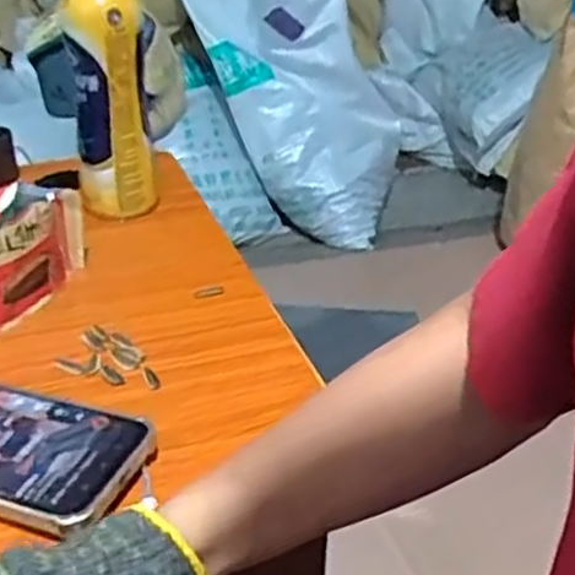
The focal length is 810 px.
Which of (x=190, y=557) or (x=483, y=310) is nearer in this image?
(x=190, y=557)

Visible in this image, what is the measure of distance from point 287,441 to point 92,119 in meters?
0.412

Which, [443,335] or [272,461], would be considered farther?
[443,335]

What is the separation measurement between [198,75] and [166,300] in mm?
1448

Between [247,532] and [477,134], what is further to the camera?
[477,134]

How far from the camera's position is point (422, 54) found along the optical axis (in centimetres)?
233.4

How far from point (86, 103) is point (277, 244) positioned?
136.0 centimetres

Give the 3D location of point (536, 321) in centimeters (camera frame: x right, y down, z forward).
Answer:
(9.3, 1.3, 30.9)

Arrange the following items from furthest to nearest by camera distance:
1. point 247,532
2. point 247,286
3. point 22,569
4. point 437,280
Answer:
point 437,280
point 247,286
point 247,532
point 22,569

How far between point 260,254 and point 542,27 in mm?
907

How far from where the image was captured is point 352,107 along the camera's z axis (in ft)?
6.229

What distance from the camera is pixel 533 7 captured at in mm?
2122

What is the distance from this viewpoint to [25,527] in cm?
38.2

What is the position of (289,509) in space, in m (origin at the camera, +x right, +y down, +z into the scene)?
(0.001, 0.088, 0.319)

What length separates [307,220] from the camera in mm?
1915

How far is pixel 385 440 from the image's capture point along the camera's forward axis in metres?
0.334

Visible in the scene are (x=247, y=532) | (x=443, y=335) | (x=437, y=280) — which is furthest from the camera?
(x=437, y=280)

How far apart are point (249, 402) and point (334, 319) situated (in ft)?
3.012

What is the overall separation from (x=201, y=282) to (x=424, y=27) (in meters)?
1.942

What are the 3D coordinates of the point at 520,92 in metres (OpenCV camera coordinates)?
(0.557, -0.466, 2.006)

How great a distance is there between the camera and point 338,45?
1810 mm

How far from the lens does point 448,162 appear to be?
2314mm

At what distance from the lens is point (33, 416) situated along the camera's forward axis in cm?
43.8
